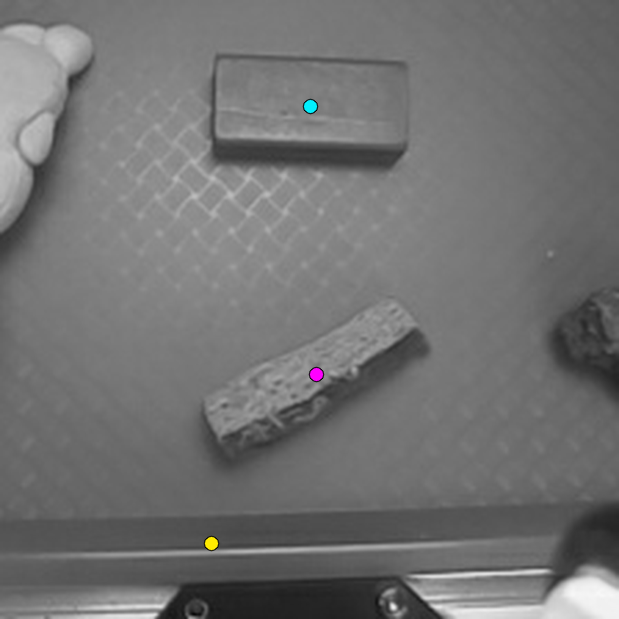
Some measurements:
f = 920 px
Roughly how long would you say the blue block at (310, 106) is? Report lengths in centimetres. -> About 6.4 centimetres
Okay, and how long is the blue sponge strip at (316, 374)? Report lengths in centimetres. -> About 7.3 centimetres
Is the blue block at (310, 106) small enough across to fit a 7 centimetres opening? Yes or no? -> Yes
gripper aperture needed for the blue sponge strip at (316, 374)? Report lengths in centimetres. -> About 2.3 centimetres
